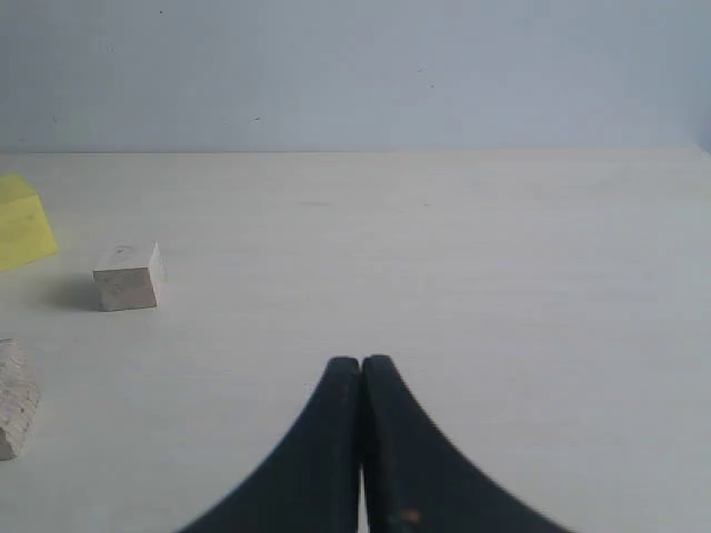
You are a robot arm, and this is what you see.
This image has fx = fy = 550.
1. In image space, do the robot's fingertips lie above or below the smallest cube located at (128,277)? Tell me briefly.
The robot's fingertips appear below the smallest cube located at (128,277) in the image.
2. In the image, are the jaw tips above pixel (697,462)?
Yes.
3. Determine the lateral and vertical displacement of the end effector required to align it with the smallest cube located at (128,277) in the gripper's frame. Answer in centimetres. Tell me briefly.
Shift 17.0 centimetres to the left and 9.6 centimetres down.
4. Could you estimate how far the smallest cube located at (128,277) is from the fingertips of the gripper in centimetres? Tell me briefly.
About 34.6 centimetres from the smallest cube located at (128,277).
